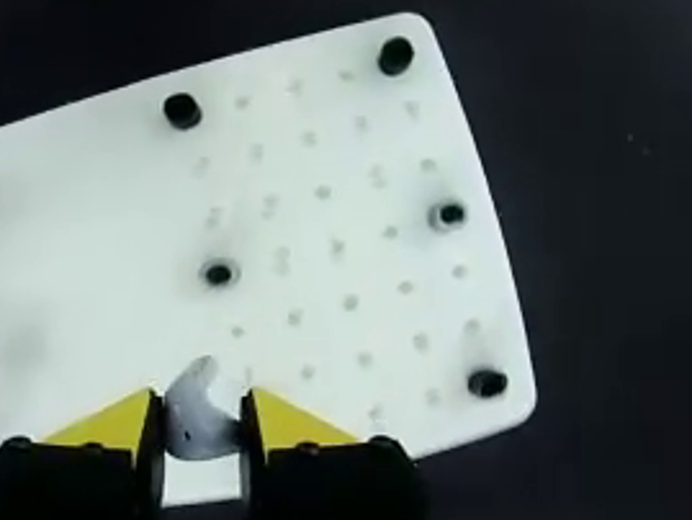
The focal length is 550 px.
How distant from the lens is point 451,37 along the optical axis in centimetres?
20.2

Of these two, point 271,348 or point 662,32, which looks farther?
point 662,32

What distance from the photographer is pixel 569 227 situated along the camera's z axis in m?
0.200

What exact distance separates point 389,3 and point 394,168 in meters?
0.070

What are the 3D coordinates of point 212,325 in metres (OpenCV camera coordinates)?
(-0.045, 0.023, 0.183)

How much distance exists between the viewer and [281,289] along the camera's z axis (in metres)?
0.185

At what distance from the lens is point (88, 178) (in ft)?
0.597

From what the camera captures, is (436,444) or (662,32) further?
(662,32)

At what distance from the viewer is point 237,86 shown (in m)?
0.188

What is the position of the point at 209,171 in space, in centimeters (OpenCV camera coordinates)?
(-4.8, -3.1, 18.6)

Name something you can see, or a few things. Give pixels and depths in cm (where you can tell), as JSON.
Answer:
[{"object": "board", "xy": [279, 220], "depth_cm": 18.7}, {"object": "small white earbud", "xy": [196, 410]}]

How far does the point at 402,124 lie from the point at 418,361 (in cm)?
8.3

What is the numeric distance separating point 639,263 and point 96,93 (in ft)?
0.755

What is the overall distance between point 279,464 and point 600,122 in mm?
187

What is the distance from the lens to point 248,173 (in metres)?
0.187

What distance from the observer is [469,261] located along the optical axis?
19.0 centimetres

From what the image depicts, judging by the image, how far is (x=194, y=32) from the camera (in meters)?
0.195
